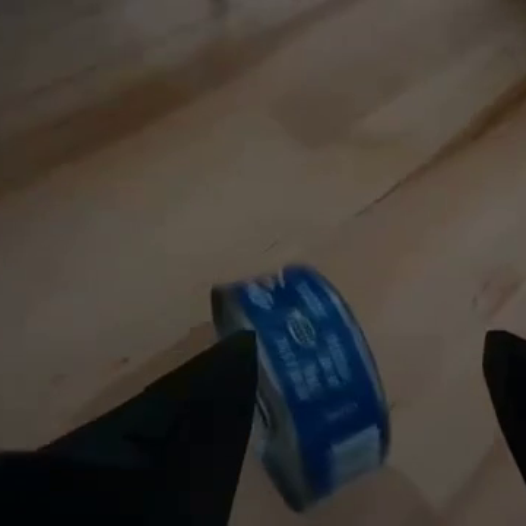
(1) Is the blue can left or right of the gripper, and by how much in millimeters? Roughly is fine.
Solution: left: 14
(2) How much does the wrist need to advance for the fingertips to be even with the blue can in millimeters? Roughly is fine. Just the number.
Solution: 18
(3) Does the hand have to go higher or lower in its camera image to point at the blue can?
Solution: down
